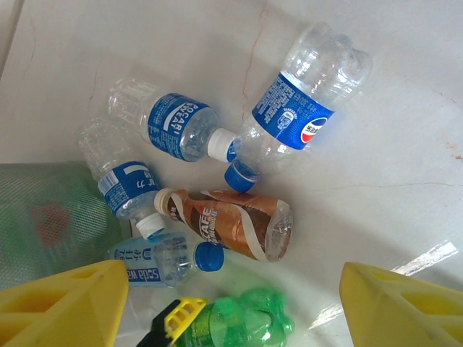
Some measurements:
If y coordinates were measured upward from the bottom edge of the photo, which of the brown bottle seen at (x=251, y=224) or the green bottle seen at (x=251, y=319) would have the smaller y?
=> The green bottle.
After rotating the image 180 degrees, would the brown bottle seen at (x=251, y=224) be shown lower than the green bottle seen at (x=251, y=319)?
=> Yes.
